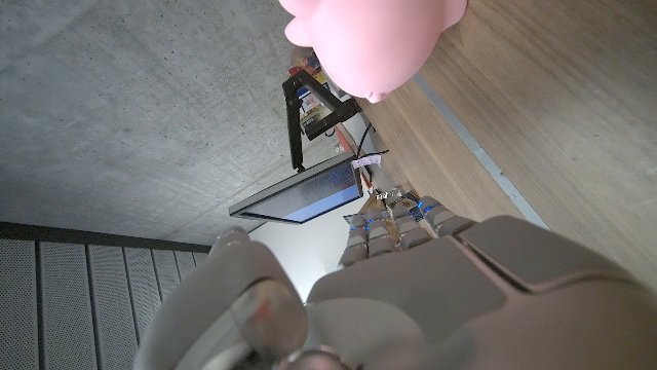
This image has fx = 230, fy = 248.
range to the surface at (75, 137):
0.91 m
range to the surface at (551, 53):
0.14 m
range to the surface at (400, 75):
0.20 m
